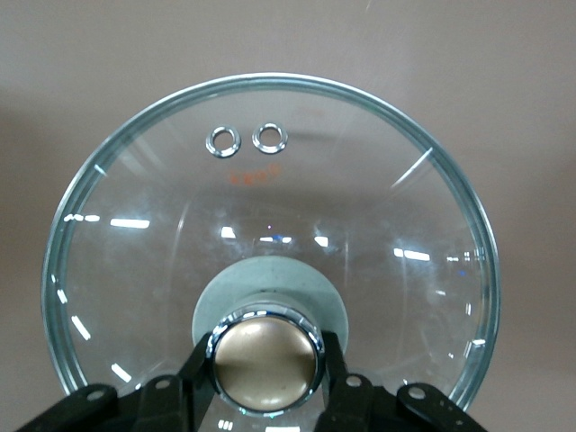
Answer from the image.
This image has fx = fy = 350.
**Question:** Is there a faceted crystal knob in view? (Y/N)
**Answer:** N

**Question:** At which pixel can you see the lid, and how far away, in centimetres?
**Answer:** <269, 198>, 29.5 centimetres

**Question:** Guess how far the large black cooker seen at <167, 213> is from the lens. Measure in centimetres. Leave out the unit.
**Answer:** not in frame

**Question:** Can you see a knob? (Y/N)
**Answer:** Y

